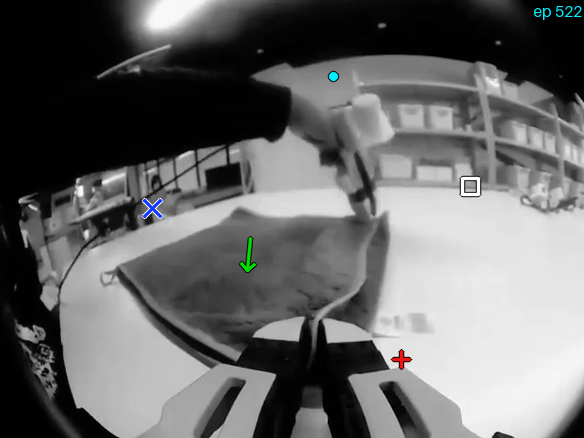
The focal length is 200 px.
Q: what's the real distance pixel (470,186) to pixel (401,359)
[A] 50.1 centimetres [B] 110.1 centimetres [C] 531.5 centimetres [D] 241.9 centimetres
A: D
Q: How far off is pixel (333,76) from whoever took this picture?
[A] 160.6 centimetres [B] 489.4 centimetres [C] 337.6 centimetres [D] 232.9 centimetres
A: D
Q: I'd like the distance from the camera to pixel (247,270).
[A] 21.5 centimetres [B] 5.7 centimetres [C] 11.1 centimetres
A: A
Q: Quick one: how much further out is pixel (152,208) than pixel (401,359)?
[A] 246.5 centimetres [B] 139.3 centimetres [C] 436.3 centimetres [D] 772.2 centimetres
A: A
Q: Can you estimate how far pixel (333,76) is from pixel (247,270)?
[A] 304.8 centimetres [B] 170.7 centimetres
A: A
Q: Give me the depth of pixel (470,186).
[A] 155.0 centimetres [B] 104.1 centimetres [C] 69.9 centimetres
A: A
